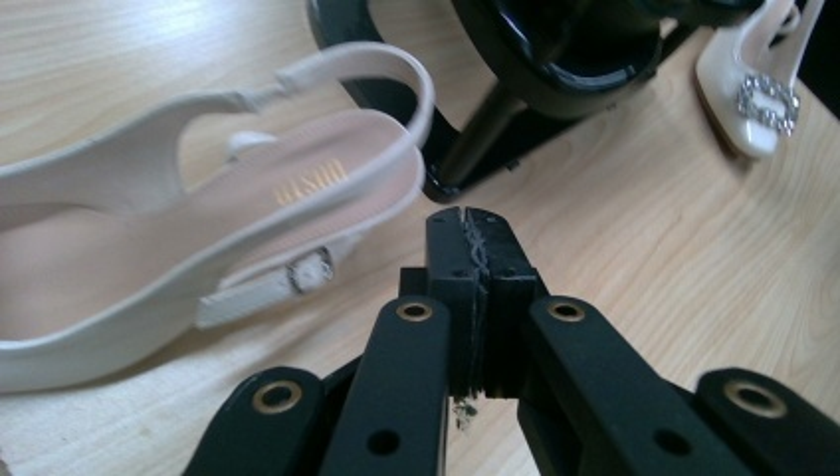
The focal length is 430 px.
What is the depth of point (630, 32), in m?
0.174
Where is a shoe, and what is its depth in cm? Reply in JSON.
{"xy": [141, 260], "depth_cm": 17.7}
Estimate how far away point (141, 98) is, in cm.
22.0
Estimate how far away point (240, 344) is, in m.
0.190
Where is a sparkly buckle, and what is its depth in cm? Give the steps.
Pixel: (759, 84)
Edges: (739, 88), (797, 114)
Size in the image = √((797 - 739)² + (114 - 88)²) = 64 px
True size ≈ 5.6 cm
Distance = focal length × true size / size in the image = 430 × 5.6 / 64 = 37.6 cm
